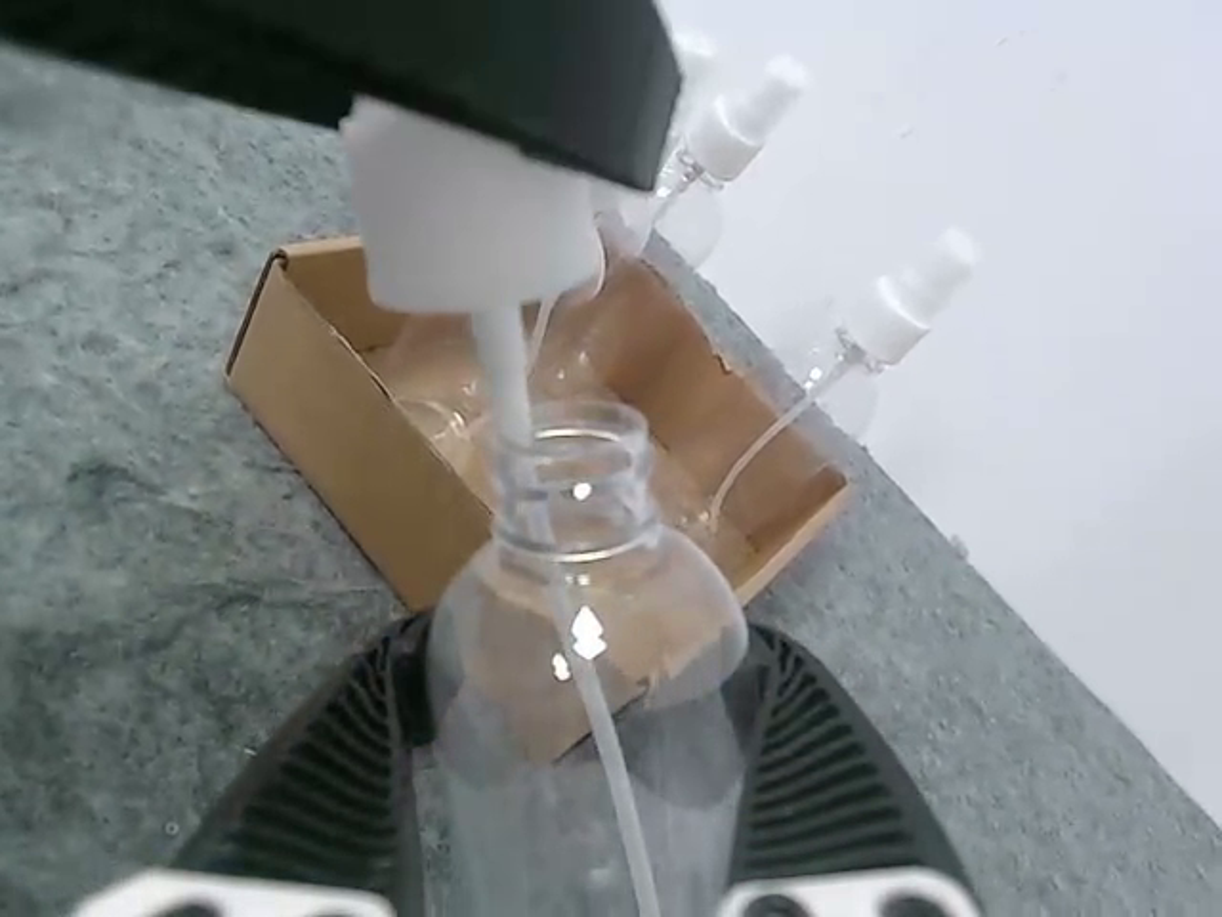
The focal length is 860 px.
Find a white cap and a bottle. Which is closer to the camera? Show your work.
White cap: at (888, 323), depth ≈ 25.7 cm
Bottle: at (646, 616), depth ≈ 11.1 cm
Depths: 11.1 < 25.7
Closer: bottle
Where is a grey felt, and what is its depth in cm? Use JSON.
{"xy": [184, 587], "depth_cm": 21.8}
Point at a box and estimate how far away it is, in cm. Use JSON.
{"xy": [417, 514], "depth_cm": 22.8}
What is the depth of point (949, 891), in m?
0.079
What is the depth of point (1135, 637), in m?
0.420
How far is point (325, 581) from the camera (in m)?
0.241
